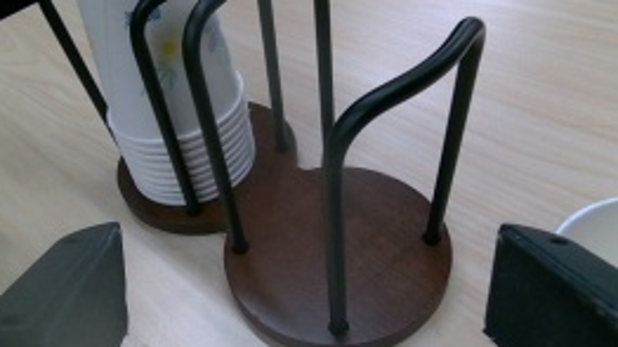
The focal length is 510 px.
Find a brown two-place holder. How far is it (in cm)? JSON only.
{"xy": [336, 249], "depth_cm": 16.7}
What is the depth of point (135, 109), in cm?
23.5
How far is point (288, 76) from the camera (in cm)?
36.3
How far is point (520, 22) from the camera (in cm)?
36.7
